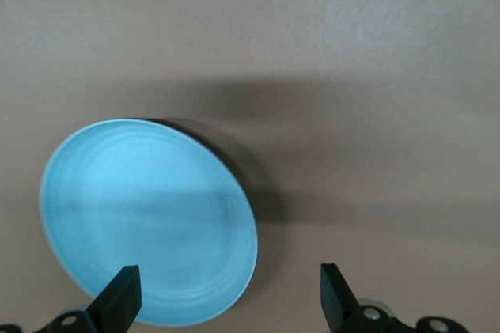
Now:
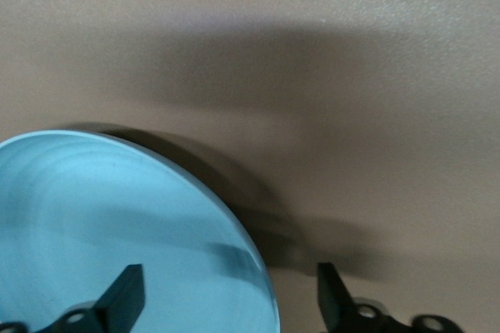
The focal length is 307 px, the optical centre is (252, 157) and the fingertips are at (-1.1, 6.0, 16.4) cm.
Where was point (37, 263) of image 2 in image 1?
[90, 230]
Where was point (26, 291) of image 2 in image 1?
[82, 250]
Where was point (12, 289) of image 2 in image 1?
[73, 248]
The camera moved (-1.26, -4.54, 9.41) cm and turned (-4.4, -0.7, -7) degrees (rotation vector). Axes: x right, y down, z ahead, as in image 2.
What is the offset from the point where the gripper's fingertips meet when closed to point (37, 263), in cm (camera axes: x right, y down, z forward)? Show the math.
In image 1: (90, 230)
Lens distortion: small
Without the rotation = (90, 230) rotated by (4.4, 0.7, 7) degrees = (91, 186)
Parallax in y = 186 - 263 = -77 px
Pixels from centre = 186 - 157 = 29 px
Depth = (focal length · move down - pixels from centre · move ahead) / parallax = (307 · (-4.54) - 29 · 9.41) / (-77) = (-1393.78 - 272.89) / (-77) = -1666.67 / (-77) = 21.6 cm
Right of the camera ≈ -15.3 cm
Down from the camera ≈ 7.6 cm
From the fingertips = (right, down, depth) - fingertips = (-15.3, 7.6, 21.6) - (-1.1, 6.0, 16.4) = (-14.2, 1.6, 5.2) cm
Would closing now pinch that exact spot? no
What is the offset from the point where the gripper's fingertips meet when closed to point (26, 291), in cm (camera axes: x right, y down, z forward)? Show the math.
In image 1: (82, 250)
Lens distortion: small
Without the rotation = (82, 250) rotated by (4.4, 0.7, 7) degrees = (81, 204)
Parallax in y = 204 - 291 = -87 px
Pixels from centre = 204 - 157 = 47 px
Depth = (focal length · move down - pixels from centre · move ahead) / parallax = (307 · (-4.54) - 47 · 9.41) / (-87) = (-1393.78 - 442.27) / (-87) = -1836.05 / (-87) = 21.1 cm
Right of the camera ≈ -15.7 cm
Down from the camera ≈ 9.3 cm
From the fingertips = (right, down, depth) - fingertips = (-15.7, 9.3, 21.1) - (-1.1, 6.0, 16.4) = (-14.6, 3.3, 4.7) cm
Would closing now pinch that exact spot? no
